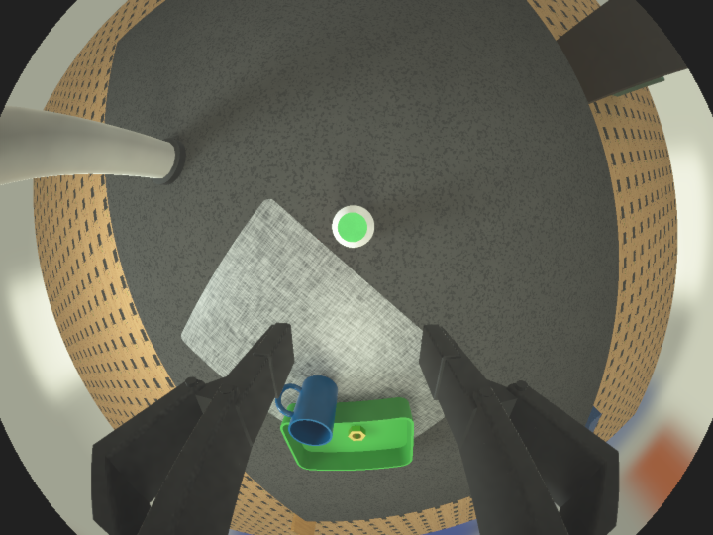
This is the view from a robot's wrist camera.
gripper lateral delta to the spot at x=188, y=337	Left 0.345 m.
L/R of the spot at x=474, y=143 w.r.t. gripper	Right.
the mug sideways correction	Left 0.067 m.
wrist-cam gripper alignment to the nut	Left 0.005 m and down 0.359 m.
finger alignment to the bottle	Left 0.005 m and up 0.060 m.
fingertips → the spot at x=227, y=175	0.355 m.
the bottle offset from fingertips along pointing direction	0.126 m.
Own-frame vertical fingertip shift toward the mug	Down.
